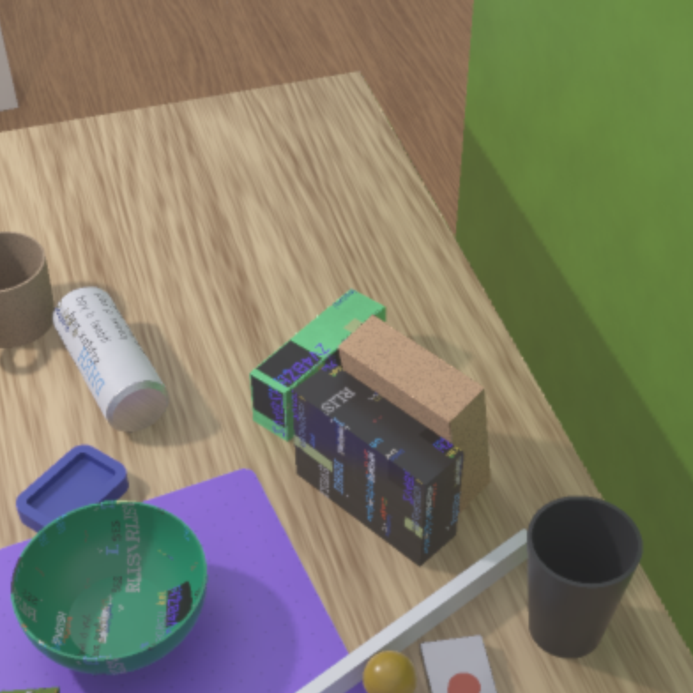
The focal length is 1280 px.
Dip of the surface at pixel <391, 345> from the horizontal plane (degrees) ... 10
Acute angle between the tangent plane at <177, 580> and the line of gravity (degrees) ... 49
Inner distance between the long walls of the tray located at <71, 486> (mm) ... 38
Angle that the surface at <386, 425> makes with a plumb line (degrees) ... 90
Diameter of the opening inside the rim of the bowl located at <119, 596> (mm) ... 129
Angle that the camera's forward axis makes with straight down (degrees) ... 46
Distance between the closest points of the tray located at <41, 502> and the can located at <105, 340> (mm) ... 24
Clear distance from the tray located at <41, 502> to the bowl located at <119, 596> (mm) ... 24
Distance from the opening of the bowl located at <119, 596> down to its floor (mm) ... 49
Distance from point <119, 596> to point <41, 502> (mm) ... 109
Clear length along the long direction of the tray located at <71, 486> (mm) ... 63
